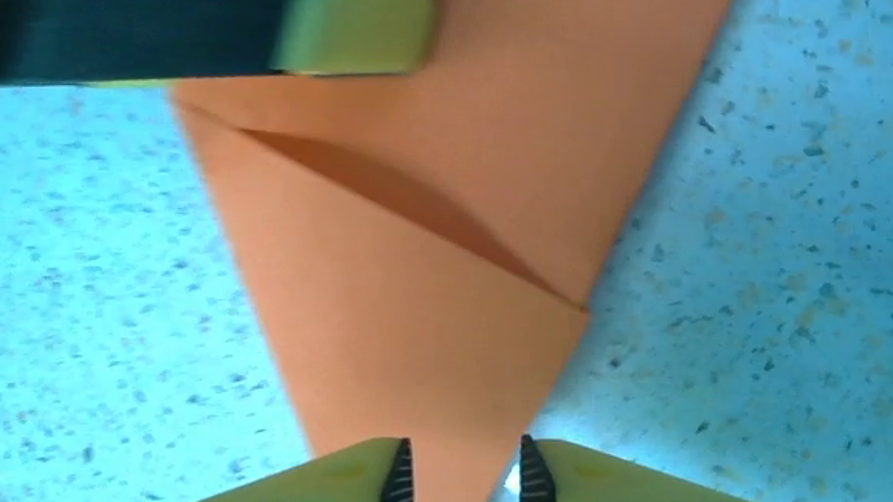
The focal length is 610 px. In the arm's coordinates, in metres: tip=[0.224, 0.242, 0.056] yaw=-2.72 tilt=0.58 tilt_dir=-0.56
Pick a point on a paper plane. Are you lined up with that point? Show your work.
Paper plane: at (472, 175)
Going straight down, the gripper lands at: (538, 399)
Offset right in the image ≈ -0.014 m
Offset up in the image ≈ 0.050 m
Image right, in the arm's axes = (cos(yaw), sin(yaw)) = (cos(-2.72), sin(-2.72)) = (-0.912, -0.409)
Image up, in the arm's axes = (-sin(yaw), cos(yaw)) = (0.409, -0.912)
Move = offset right × image right + offset up × image up = -0.014 × (-0.912, -0.409) + 0.050 × (0.409, -0.912) = (0.033, -0.040) m
New position = tip + move = (0.224, 0.242) + (0.033, -0.040) = (0.257, 0.202) m
Length of the move = √(0.033² + (-0.040)²) = 0.052 m
Lined up (within 0.02 m)? 0.052 ≥ 0.02, so no
